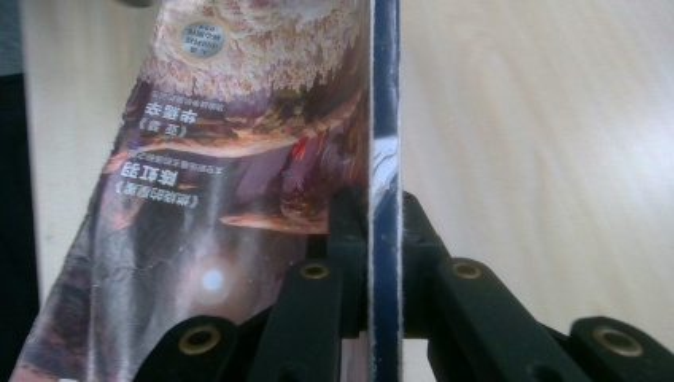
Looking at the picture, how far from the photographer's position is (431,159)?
0.594ft

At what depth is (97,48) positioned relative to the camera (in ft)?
0.63

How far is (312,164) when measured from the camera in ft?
0.55

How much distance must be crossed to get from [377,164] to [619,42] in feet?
0.79

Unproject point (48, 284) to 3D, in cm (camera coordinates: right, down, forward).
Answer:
(-13.1, 4.2, 15.6)

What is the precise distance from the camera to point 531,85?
20.4 cm

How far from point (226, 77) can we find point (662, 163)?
252mm

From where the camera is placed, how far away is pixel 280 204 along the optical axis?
0.16 m

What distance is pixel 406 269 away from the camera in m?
0.08

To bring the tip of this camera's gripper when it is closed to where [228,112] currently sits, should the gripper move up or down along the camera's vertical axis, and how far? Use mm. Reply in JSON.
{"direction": "up", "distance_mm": 47}

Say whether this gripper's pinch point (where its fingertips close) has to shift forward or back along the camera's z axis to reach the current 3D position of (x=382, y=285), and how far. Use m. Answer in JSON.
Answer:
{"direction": "back", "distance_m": 0.037}

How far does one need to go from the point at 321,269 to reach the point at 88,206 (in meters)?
0.14

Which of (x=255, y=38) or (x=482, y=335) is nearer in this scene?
(x=482, y=335)

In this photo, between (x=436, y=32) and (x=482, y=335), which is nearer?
(x=482, y=335)

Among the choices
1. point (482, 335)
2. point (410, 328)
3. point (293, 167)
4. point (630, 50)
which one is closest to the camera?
point (482, 335)

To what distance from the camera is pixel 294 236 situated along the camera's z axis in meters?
0.15

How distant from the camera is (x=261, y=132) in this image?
17.6 cm

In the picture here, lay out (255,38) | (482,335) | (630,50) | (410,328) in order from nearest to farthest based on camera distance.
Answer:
(482,335) → (410,328) → (255,38) → (630,50)

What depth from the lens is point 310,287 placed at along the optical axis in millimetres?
69

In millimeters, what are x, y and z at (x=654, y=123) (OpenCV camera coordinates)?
(191, -41, 207)

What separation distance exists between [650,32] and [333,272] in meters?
0.28

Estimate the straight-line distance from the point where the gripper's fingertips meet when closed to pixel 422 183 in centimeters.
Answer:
7.4

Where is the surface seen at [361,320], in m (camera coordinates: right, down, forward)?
(0.006, 0.029, 0.078)

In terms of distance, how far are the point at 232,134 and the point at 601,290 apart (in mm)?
201

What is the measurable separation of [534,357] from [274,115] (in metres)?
0.16

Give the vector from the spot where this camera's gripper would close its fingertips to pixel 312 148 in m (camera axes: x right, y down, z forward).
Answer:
(-0.021, -0.027, 0.059)

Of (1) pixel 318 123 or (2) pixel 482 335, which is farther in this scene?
(1) pixel 318 123
